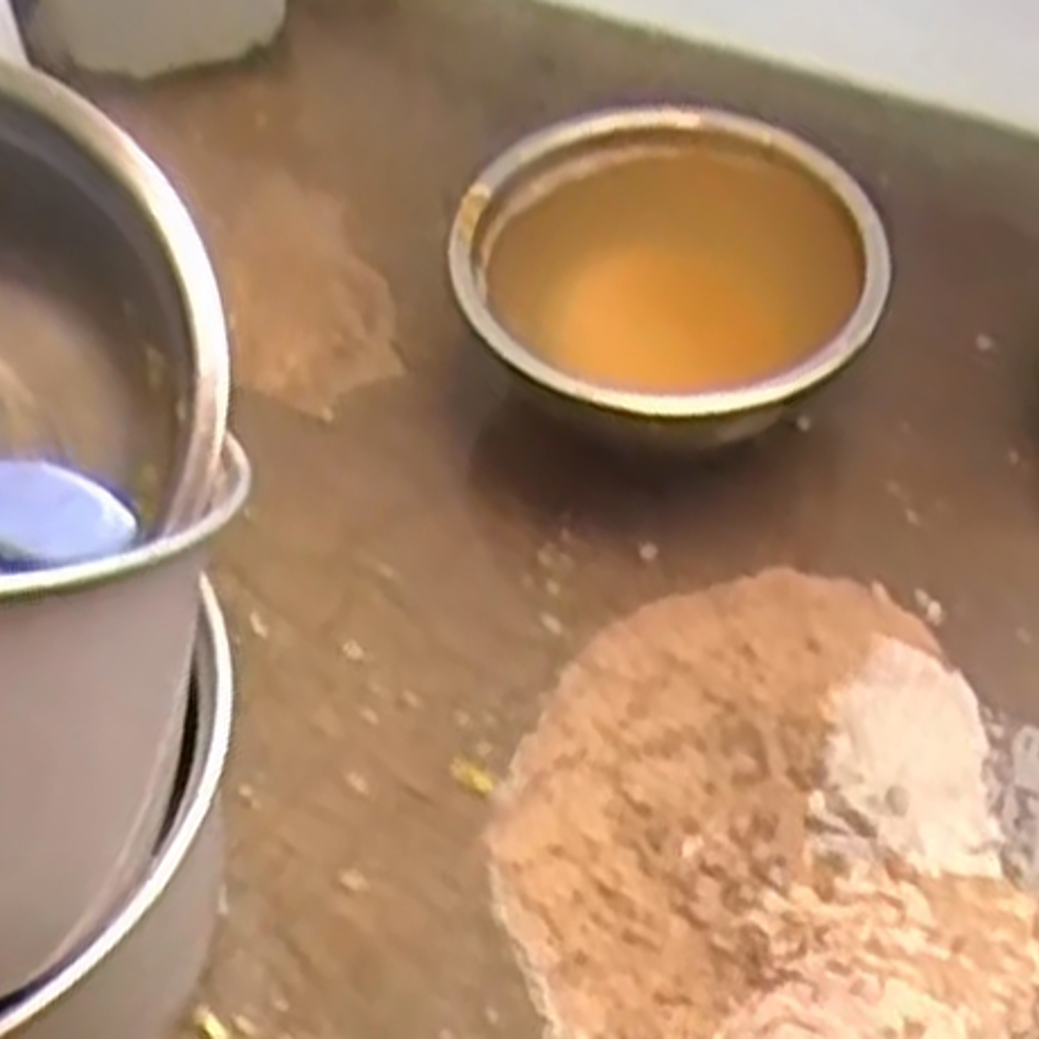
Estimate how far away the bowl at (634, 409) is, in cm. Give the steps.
Endpoints: (446, 270), (893, 270)
Actual size: about 18.2 cm
Size in the image = 893 - 446 = 447 px
Focal length: about 1750 px
Distance from the camera = focal length * actual size / size in the image = 1750 * 18.2 / 447 = 71.3 cm
